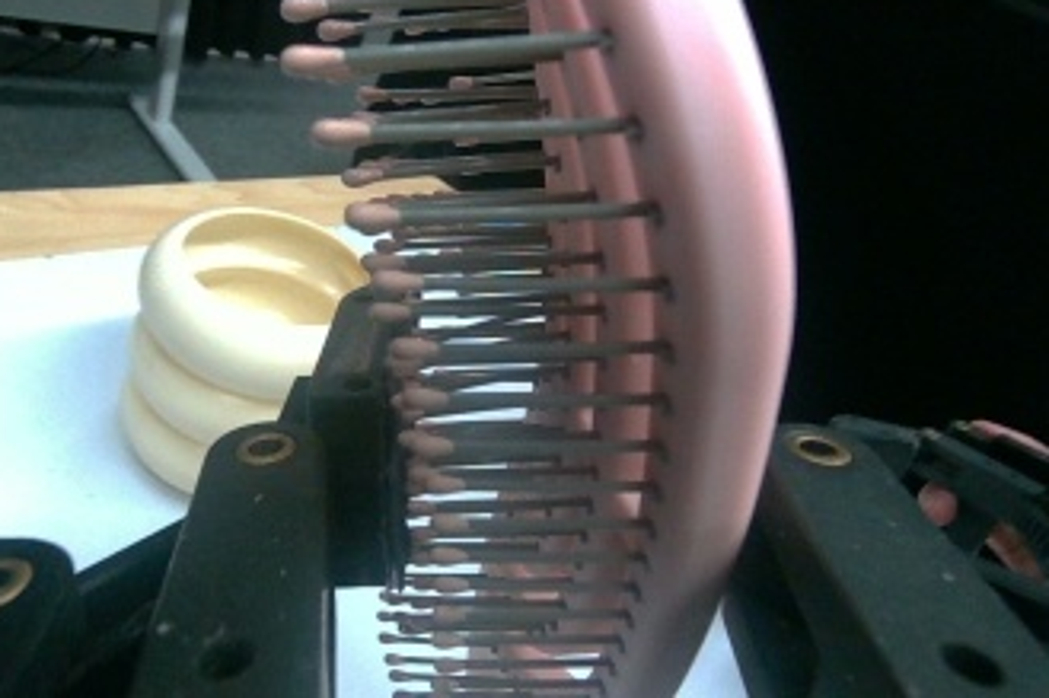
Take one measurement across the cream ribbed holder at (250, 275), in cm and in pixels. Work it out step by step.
True span ≈ 11.8 cm
Opposite edges: (141, 455), (285, 218)
Span in the image = sqrt((285 - 141)^2 + (455 - 218)^2) = 277 px
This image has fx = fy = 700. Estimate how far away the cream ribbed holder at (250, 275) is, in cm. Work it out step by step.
Distance from the camera = focal length * true span / span in the image = 700 * 11.8 / 277 = 29.8 cm
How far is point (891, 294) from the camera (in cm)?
95.0
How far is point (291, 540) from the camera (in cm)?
6.1
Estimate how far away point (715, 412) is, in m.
0.06
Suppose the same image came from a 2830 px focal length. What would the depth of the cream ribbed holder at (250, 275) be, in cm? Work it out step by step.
Distance from the camera = focal length * true span / span in the image = 2830 * 11.8 / 277 = 120.6 cm
